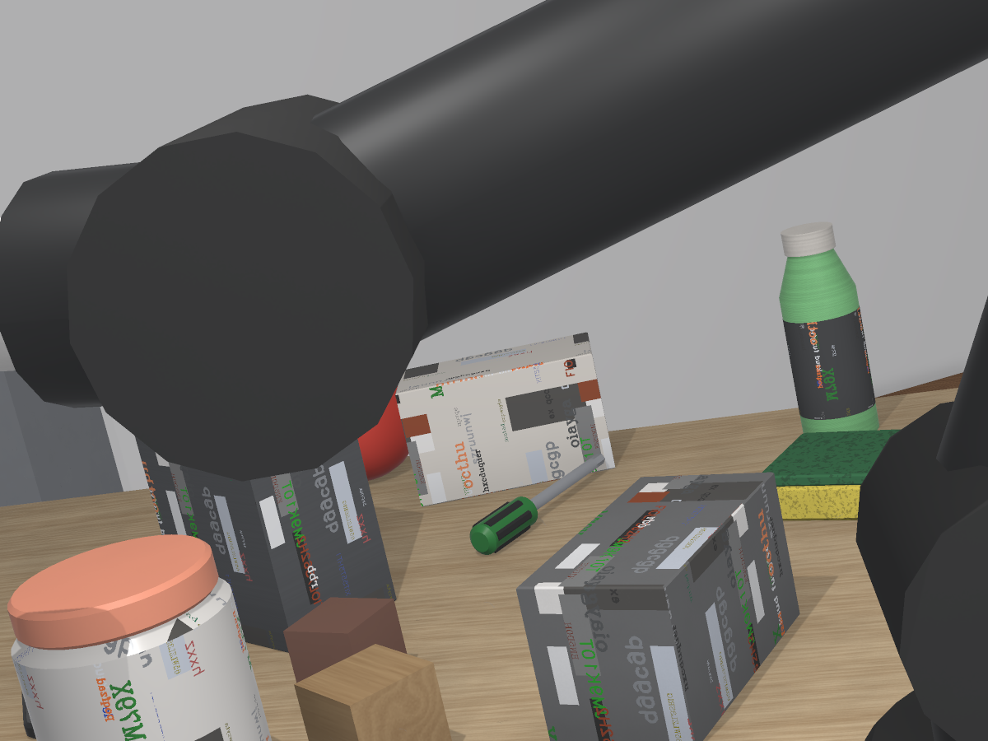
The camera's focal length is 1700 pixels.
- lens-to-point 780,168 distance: 150 inches
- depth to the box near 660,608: 26 inches
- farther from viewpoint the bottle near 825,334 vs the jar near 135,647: the bottle
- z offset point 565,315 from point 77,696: 122 inches
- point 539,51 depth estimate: 18 inches
